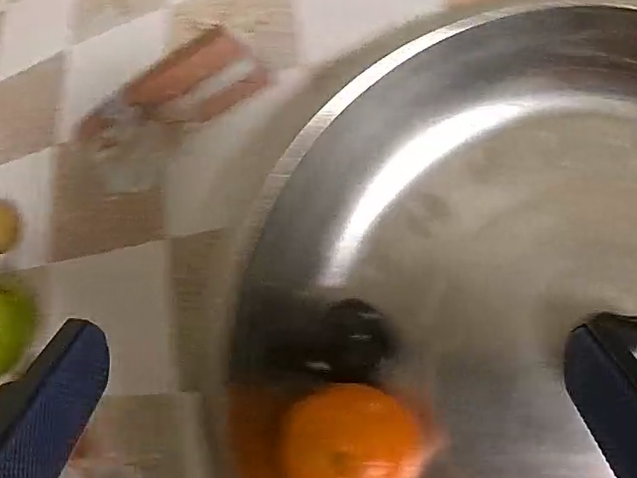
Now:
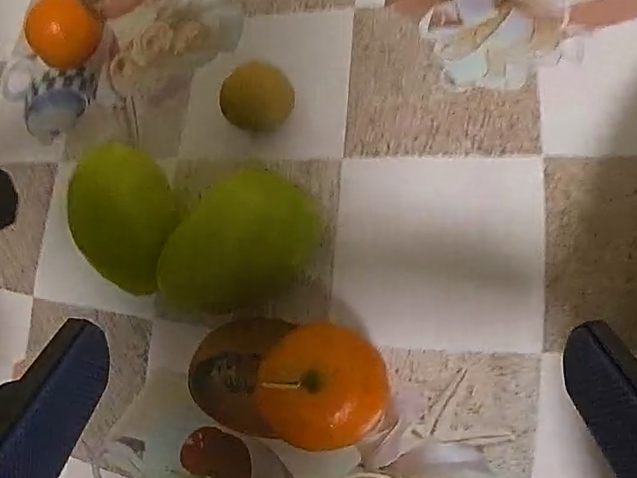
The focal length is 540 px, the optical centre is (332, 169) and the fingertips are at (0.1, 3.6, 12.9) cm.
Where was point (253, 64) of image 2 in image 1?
out of view
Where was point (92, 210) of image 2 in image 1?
out of view
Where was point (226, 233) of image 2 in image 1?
out of view
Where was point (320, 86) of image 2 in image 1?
[37, 211]
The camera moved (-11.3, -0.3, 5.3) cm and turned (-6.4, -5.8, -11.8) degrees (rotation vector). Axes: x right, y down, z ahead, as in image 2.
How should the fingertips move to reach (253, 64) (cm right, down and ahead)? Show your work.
In image 1: out of view, so can't triangulate
Depth by eye ≈ 18.1 cm
Right of the camera = (x − centre x) × depth / focal length = (253 − 332) × 18.1 / 540 = -2.6 cm
Down from the camera = (y − centre y) × depth / focal length = (64 − 169) × 18.1 / 540 = -3.5 cm
From the fingertips = (right, down, depth) − fingertips = (-2.6, -3.5, 18.1) − (0.1, 3.6, 12.9) = (-2.7, -7.1, 5.2) cm
Would closing now pinch that exact spot? no
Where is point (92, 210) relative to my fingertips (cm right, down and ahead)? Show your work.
In image 1: out of view, so can't triangulate
Depth by eye ≈ 16.5 cm
Right of the camera ≈ -7.9 cm
Down from the camera ≈ 1.3 cm
From the fingertips = (right, down, depth) − fingertips = (-7.9, 1.3, 16.5) − (0.1, 3.6, 12.9) = (-8.0, -2.3, 3.6) cm
Would closing now pinch that exact spot? no
